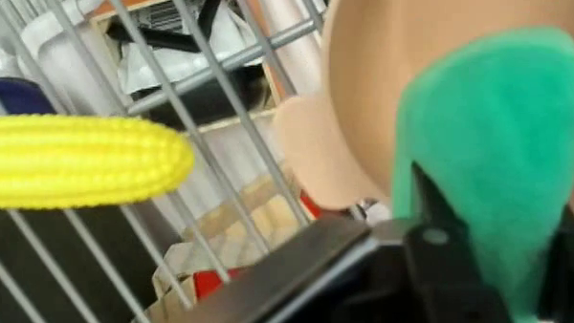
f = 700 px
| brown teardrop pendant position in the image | can't see any brown teardrop pendant |
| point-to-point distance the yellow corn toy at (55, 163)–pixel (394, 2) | 5.0 inches |
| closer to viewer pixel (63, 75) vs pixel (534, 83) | pixel (534, 83) |
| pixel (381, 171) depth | 8.8 inches |
